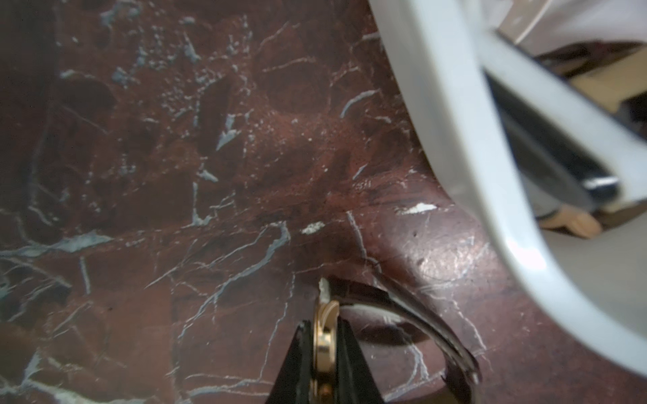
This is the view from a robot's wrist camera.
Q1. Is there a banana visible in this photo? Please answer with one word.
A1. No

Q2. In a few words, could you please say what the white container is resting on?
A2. A reddish-brown marbled surface

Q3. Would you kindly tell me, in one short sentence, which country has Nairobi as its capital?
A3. Nairobi is the capital of Kenya.

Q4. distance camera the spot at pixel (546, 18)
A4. Approximately 0.081 metres.

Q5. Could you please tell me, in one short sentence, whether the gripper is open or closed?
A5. The gripper is closed around an object with a gold-coloured part.

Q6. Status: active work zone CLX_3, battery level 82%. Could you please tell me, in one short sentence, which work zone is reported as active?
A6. The active work zone is CLX_3.

